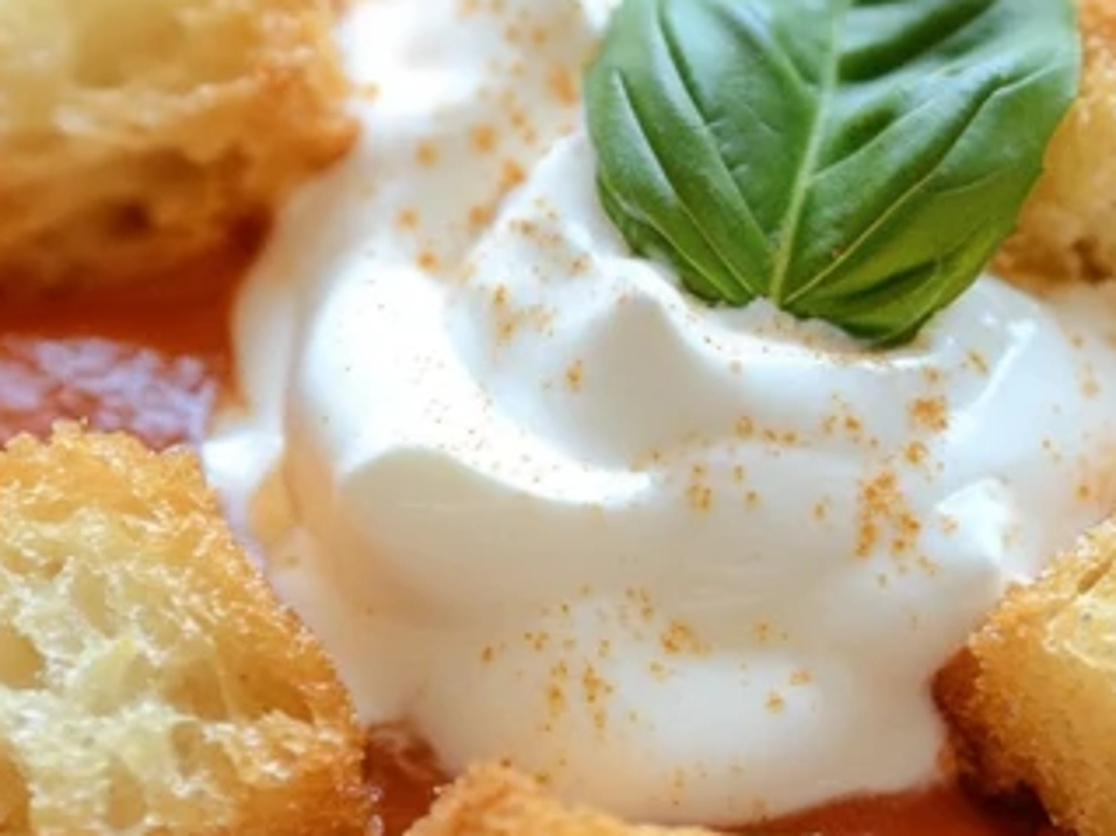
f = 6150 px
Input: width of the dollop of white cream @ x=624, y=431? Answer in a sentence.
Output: Edge to edge, the dollop of white cream @ x=624, y=431 spans 3.9cm.
